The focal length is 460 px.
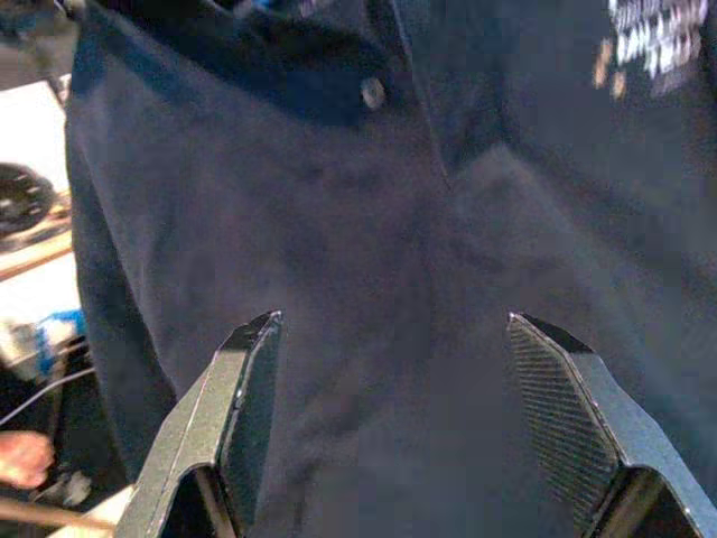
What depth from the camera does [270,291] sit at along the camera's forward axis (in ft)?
0.74

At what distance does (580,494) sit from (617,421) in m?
0.02

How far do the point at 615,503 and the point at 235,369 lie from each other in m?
0.07

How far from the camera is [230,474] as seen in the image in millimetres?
71

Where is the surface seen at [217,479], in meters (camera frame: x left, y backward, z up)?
(0.022, -0.068, -0.033)

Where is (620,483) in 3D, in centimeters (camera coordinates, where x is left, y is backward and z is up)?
(-3.9, -6.9, -3.3)

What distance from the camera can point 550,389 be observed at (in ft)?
0.30

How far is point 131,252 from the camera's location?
0.23 m

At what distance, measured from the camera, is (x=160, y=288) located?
0.724 ft

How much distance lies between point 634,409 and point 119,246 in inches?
9.02

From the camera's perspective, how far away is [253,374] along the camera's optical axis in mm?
85

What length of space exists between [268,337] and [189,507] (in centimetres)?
3.6

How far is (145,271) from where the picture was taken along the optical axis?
8.83 inches

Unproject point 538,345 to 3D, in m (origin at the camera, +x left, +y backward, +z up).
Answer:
(-0.039, -0.098, -0.018)

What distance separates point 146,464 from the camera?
6.7 centimetres

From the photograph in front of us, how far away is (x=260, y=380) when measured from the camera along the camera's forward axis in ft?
0.29
